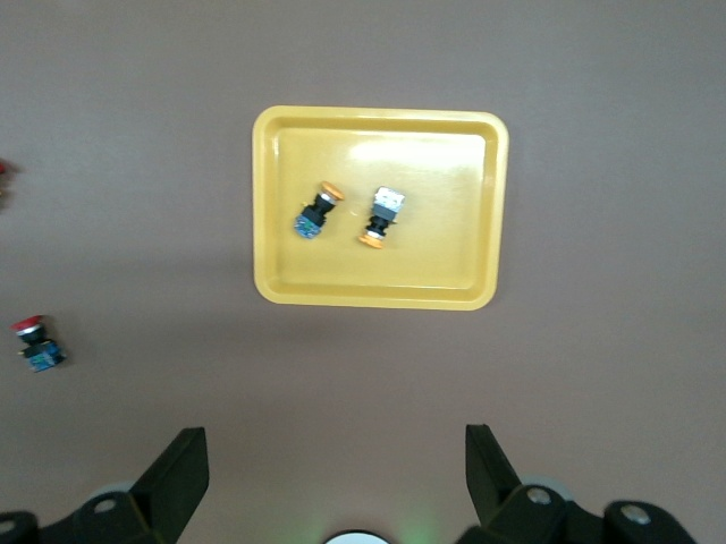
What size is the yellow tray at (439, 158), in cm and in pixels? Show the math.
Actual span: about 33.2 cm
Edges: (254, 203), (501, 212)
Span in pixels = sqrt((501 - 254)^2 + (212 - 203)^2) = 247 px
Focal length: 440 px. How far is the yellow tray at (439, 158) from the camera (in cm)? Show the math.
Distance = focal length * actual span / span in pixels = 440 * 33.2 / 247 = 59.1 cm
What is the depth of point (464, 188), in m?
0.606
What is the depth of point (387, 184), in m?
0.608
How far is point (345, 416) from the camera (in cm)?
67.3
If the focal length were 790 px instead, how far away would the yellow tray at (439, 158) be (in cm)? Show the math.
Distance = focal length * actual span / span in pixels = 790 * 33.2 / 247 = 106.2 cm
